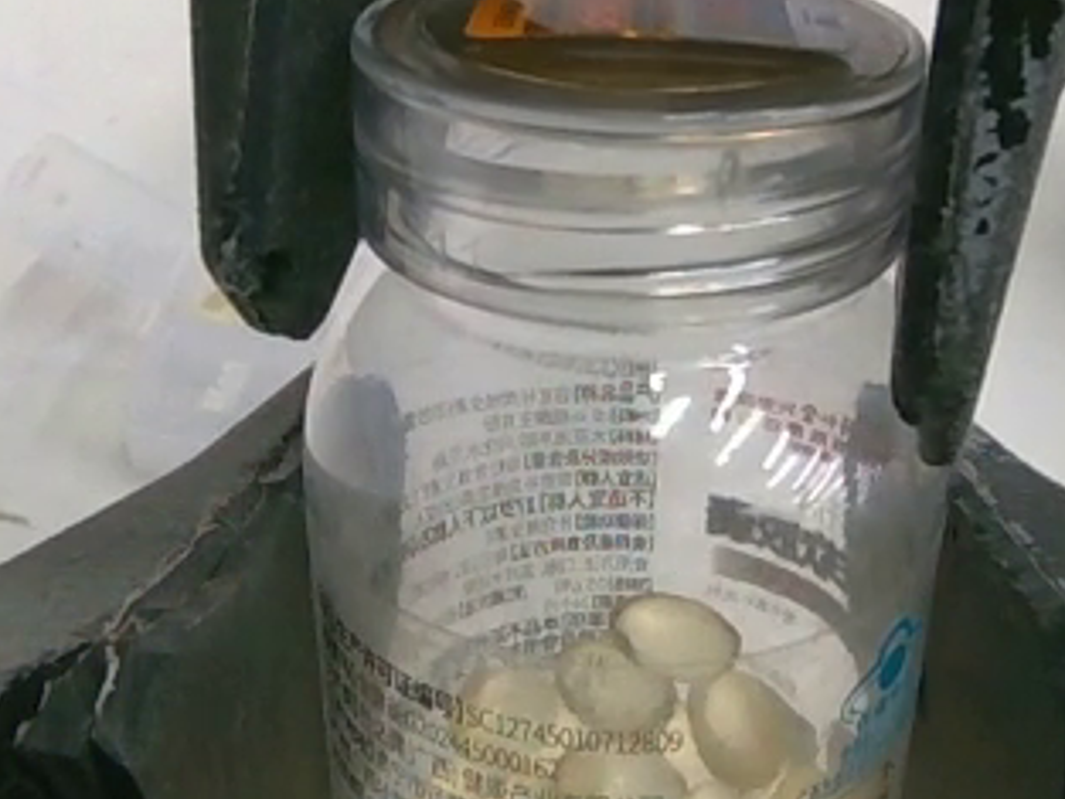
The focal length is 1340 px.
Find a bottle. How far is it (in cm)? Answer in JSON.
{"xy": [627, 498], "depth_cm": 8.8}
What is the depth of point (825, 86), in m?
0.082
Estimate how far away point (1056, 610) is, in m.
0.080
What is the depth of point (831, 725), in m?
0.097
